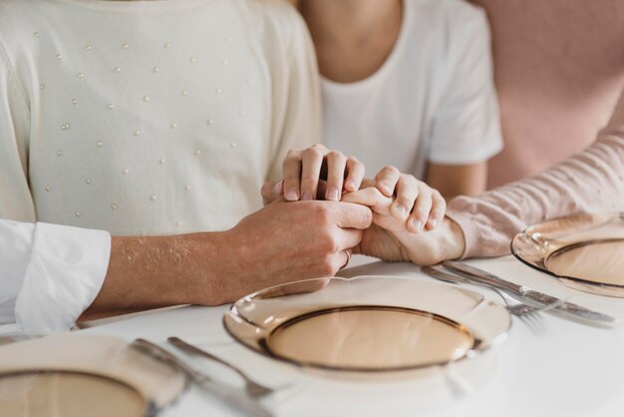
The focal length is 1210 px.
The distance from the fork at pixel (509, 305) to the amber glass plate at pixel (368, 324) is 159mm.
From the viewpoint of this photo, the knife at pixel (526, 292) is 1145mm away.
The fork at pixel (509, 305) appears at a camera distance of 1120mm.
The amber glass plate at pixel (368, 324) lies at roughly 1037mm from the camera.
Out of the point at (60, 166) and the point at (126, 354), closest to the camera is the point at (126, 354).
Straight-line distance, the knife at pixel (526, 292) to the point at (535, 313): 49mm.
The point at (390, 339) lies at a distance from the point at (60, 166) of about 615mm.
